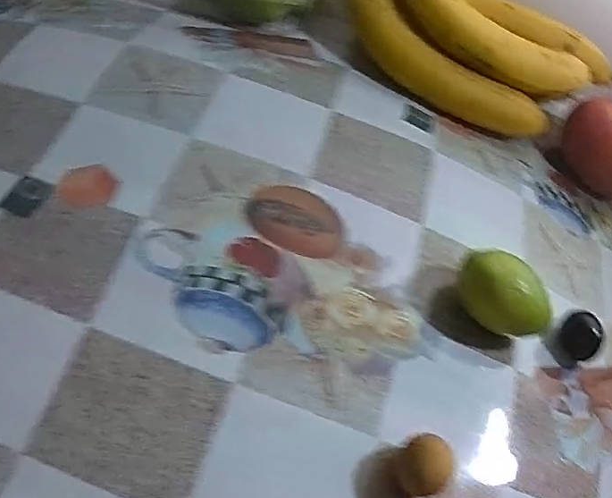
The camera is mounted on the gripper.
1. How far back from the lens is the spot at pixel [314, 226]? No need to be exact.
Looks like 28 cm.
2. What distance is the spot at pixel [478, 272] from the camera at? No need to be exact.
Roughly 26 cm from the viewpoint.
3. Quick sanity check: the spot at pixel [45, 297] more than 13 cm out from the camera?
yes
